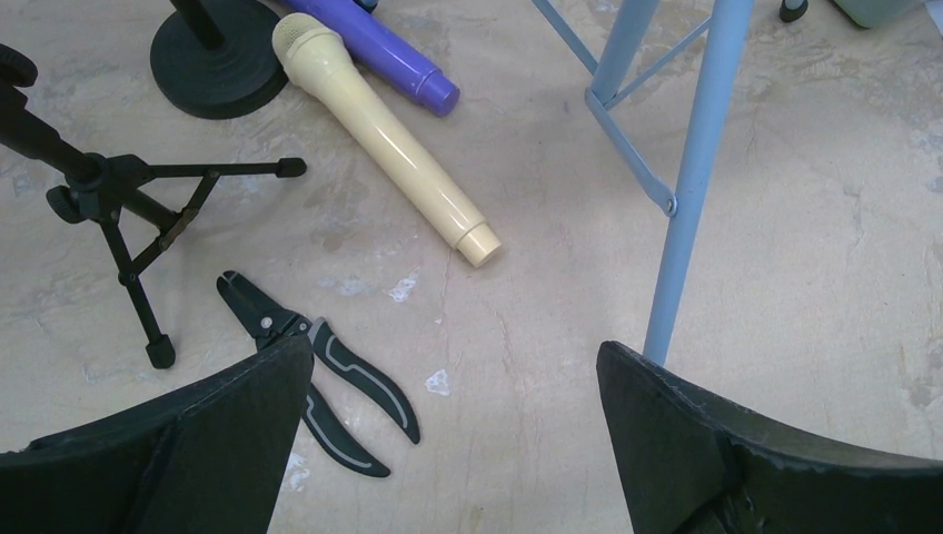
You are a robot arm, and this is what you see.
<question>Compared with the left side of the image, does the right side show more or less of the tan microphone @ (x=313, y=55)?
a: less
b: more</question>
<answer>a: less</answer>
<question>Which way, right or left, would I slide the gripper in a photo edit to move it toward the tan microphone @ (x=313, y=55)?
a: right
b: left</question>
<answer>b: left</answer>
